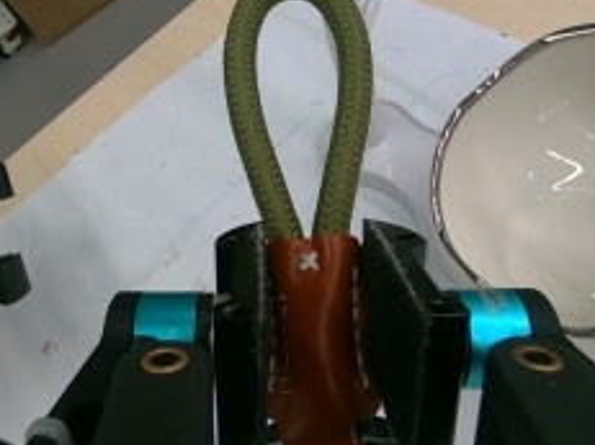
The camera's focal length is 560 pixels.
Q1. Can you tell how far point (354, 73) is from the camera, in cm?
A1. 11.1 cm

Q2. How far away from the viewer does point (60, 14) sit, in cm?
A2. 163.2 cm

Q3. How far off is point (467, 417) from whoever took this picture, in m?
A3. 0.267 m

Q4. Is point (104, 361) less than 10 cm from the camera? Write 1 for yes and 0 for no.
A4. 1

